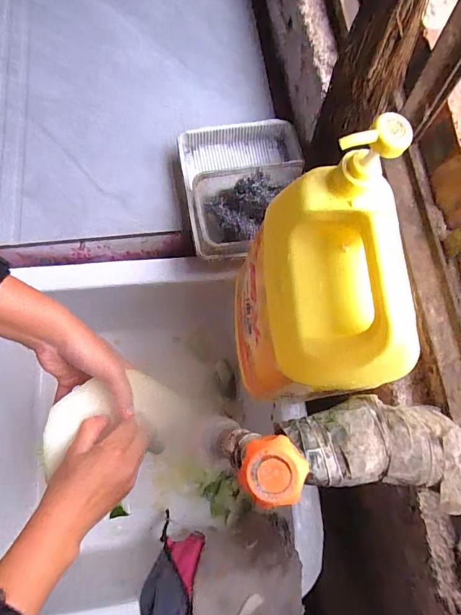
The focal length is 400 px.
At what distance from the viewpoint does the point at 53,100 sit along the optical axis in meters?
0.65

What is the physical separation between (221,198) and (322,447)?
0.37m

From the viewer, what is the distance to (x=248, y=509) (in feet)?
2.11

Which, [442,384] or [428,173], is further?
[428,173]

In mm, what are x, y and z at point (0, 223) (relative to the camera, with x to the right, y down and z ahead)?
(-330, -121, 571)

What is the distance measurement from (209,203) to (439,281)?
0.30 metres

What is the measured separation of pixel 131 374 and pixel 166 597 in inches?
10.21

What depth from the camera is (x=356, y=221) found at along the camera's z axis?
302 mm

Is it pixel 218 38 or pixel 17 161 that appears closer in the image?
pixel 17 161

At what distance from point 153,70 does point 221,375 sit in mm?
555

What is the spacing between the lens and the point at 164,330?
0.68 metres

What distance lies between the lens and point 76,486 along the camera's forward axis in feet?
1.25

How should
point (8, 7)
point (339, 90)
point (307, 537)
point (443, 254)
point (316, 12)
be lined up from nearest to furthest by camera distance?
point (339, 90), point (443, 254), point (307, 537), point (316, 12), point (8, 7)

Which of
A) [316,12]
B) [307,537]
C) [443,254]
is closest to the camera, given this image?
[443,254]

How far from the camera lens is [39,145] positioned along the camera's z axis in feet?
2.01

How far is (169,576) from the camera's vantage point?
0.48m

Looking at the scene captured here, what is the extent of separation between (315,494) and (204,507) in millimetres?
212

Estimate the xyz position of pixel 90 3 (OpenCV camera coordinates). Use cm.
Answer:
(-26.8, -57.9, 75.8)

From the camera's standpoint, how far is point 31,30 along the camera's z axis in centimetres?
68.0

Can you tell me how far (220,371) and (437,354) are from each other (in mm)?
399

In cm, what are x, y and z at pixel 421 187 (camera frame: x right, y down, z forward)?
(21.0, -13.2, 43.9)

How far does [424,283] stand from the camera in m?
0.41

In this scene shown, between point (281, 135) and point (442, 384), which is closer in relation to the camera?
point (442, 384)
